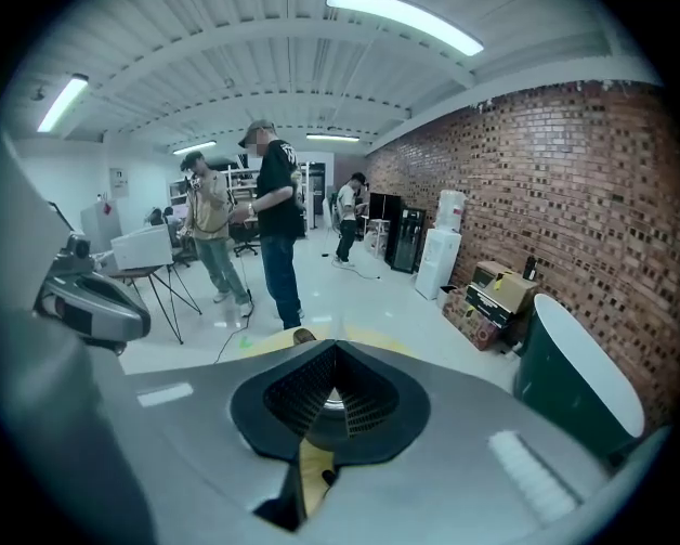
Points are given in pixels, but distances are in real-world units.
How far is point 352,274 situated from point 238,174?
3.925 meters

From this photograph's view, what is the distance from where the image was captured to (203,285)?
6.607ft

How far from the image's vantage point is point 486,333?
43.47 inches

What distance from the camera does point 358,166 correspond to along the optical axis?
424.6cm

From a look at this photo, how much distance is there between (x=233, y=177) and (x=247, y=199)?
0.829 m

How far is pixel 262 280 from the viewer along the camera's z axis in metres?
2.267

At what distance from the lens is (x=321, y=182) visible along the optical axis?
4375 millimetres

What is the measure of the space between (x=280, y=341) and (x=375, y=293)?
173.9 centimetres

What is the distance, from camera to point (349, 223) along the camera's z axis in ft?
7.732

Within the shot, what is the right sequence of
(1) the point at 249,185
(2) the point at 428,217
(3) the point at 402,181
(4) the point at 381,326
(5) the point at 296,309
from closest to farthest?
1. (5) the point at 296,309
2. (4) the point at 381,326
3. (2) the point at 428,217
4. (3) the point at 402,181
5. (1) the point at 249,185

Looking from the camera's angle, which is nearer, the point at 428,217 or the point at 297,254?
the point at 428,217

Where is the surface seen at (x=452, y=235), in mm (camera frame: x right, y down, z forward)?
(1221, -394, 1550)

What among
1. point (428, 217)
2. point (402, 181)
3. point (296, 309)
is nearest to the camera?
point (296, 309)

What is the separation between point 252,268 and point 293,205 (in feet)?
6.824

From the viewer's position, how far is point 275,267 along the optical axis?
1.025 meters

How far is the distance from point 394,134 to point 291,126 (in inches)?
94.22

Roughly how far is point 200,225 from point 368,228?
10.222ft

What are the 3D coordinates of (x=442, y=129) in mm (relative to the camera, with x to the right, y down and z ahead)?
(1444, -1996, 1602)

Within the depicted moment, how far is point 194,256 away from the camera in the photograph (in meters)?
2.816

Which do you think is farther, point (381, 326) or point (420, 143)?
point (420, 143)

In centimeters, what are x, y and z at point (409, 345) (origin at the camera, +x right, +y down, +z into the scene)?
(62.0, 64.9, 132.7)

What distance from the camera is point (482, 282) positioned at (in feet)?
3.925

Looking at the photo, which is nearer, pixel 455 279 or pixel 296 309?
pixel 296 309
